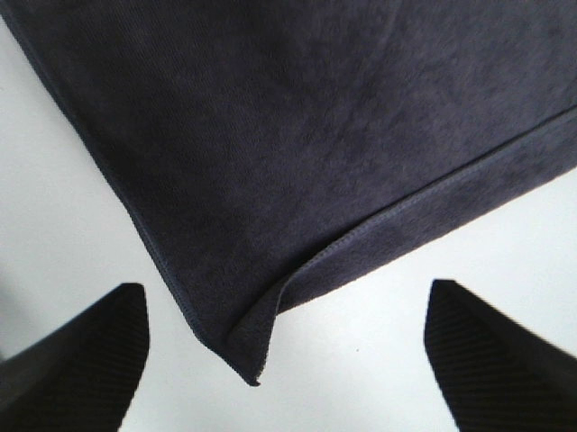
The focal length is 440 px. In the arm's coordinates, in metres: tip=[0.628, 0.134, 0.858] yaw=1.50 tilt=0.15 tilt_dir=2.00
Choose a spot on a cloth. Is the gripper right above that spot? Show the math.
Cloth: pixel (297, 162)
Where the gripper would land: (253, 189)
Error right in the image ≈ 0.024 m
Error up in the image ≈ 0.015 m
Image right, in the arm's axes = (cos(yaw), sin(yaw)) = (cos(1.50), sin(1.50)) = (0.071, 0.997)
Image up, in the arm's axes = (-sin(yaw), cos(yaw)) = (-0.997, 0.071)
Move = error right * image right + error up * image up = 0.024 * (0.071, 0.997) + 0.015 * (-0.997, 0.071) = (-0.013, 0.025) m
Goal = tip + move = (0.628, 0.134) + (-0.013, 0.025) = (0.615, 0.159) m
Length of the move = sqrt((-0.013)^2 + 0.025^2) = 0.028 m
Lined up (within 0.02 m)? 0.028 >= 0.02, so no
